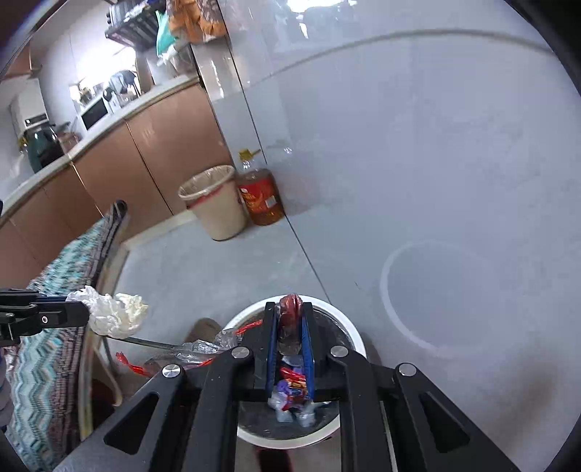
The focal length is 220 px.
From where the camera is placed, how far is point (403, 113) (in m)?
0.091

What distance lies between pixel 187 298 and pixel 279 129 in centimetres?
70.9

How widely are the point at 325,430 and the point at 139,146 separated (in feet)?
4.293

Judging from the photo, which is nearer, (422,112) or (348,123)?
(422,112)

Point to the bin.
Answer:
(292, 390)

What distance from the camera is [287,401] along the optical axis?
1.024ft

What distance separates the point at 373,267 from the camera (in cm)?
23.0

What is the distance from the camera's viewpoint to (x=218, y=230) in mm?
975

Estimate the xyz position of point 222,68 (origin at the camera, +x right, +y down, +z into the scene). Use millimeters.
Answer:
(-260, -745, 645)

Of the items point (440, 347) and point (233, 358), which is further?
point (440, 347)

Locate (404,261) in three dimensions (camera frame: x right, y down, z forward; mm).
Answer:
(93, 7, 159)

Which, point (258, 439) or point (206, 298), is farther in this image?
point (206, 298)

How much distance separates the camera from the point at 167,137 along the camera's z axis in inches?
35.71

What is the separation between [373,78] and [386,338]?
11.20 inches

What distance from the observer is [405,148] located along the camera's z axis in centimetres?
10.5

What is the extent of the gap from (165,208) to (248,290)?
2.589 ft

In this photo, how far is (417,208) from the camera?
4.68 inches

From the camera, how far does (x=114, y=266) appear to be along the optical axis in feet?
3.466
